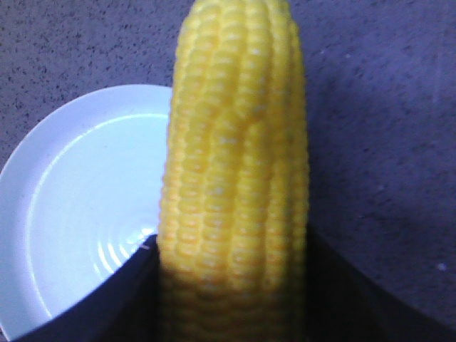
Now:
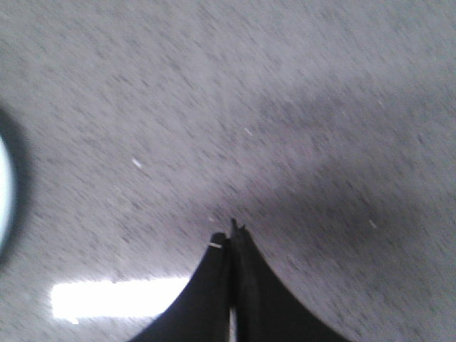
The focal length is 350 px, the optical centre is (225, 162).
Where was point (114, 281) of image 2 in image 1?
out of view
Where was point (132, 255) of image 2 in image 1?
out of view
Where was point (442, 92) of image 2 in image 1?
out of view
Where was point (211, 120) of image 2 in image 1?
out of view
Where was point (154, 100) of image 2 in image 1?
out of view
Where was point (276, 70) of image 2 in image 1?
out of view
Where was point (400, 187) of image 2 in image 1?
out of view
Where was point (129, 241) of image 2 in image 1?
out of view
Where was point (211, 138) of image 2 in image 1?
out of view
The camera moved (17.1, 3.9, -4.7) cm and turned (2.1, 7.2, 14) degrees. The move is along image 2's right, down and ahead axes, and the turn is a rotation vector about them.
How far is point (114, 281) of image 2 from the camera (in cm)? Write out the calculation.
Same point in image 1: out of view, so can't triangulate
Estimated depth ≈ 24.4 cm
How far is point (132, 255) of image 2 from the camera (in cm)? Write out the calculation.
Same point in image 1: out of view, so can't triangulate
Estimated depth ≈ 24.6 cm
